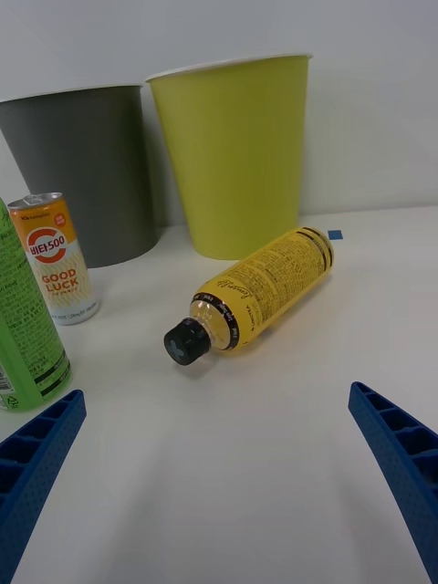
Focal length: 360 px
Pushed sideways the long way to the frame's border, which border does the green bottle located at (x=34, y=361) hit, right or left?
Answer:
right
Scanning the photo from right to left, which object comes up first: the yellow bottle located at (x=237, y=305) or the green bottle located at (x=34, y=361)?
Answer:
the yellow bottle
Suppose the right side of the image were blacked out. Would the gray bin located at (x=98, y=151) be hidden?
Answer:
no
